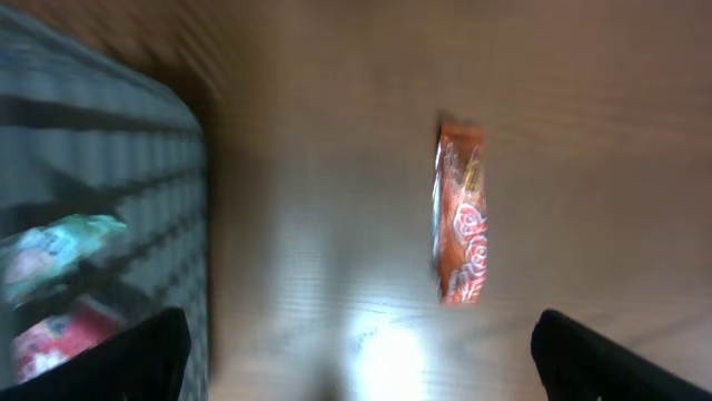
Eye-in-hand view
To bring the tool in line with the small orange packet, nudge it right.
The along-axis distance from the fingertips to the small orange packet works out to 271 mm.
